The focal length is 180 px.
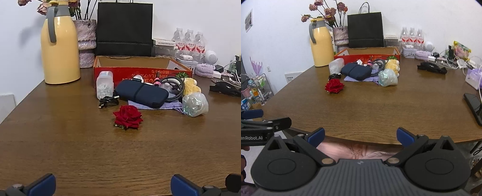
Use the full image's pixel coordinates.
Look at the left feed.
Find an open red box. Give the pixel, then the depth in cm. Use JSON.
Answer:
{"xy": [138, 69], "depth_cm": 51.8}

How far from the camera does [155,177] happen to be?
235mm

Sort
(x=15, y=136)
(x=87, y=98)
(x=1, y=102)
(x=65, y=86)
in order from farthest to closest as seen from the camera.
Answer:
(x=1, y=102), (x=65, y=86), (x=87, y=98), (x=15, y=136)

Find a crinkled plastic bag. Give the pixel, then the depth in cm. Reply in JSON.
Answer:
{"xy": [195, 104], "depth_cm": 39.2}

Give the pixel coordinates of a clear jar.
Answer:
(105, 85)

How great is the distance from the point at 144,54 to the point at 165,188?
68.5 cm

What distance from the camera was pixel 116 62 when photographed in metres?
0.725

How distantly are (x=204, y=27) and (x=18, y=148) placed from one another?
3.291 ft

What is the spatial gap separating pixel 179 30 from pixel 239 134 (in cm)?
68.2

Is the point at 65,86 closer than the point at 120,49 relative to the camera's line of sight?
Yes

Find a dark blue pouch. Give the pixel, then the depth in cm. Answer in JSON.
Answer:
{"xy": [141, 96], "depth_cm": 43.6}

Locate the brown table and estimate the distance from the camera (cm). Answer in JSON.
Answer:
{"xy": [89, 157], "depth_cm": 27.1}

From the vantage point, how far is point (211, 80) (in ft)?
2.468

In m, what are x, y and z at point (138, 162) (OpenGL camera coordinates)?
(0.029, -0.100, -0.263)

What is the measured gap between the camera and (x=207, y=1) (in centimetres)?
79.5

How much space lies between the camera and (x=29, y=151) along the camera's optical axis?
27.9cm

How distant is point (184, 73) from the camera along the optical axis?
54.6cm

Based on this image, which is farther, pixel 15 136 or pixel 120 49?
pixel 120 49

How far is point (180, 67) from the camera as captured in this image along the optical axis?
0.654 m

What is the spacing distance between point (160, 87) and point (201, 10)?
67.9 cm

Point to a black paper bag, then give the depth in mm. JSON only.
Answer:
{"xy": [125, 28], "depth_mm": 772}

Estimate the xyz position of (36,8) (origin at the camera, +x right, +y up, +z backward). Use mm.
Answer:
(-437, 513, -798)

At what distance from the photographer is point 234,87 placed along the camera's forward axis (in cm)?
58.3
